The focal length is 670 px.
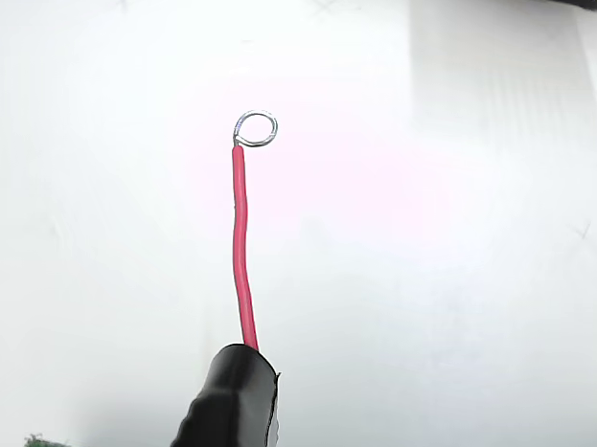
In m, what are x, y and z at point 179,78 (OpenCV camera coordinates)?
(-0.055, -0.066, 0.293)

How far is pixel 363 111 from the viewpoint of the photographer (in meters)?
0.280

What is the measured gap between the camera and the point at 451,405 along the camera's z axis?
8.76 inches

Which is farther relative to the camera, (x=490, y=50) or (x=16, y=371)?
(x=490, y=50)

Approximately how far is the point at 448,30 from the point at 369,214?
0.109m

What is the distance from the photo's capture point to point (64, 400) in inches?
9.01

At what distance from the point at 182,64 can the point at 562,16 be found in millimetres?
195

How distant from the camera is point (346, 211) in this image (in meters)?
0.259

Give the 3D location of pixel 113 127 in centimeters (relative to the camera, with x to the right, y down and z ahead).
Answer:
(-8.3, -4.3, 28.3)

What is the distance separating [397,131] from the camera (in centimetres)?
27.4

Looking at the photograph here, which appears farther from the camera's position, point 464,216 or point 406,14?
point 406,14

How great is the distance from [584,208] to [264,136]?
0.139 metres

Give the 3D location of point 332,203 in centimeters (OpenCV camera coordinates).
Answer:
(1.3, -0.8, 26.1)

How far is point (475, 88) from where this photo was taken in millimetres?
283

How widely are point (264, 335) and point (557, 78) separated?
0.181 m

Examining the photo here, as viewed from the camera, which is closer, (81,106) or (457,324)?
(457,324)

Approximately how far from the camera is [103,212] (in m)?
0.264

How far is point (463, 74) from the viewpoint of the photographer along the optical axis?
287 millimetres

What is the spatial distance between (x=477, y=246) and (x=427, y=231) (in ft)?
0.068

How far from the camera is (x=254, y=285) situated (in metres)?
0.247

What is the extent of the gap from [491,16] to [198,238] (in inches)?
7.10
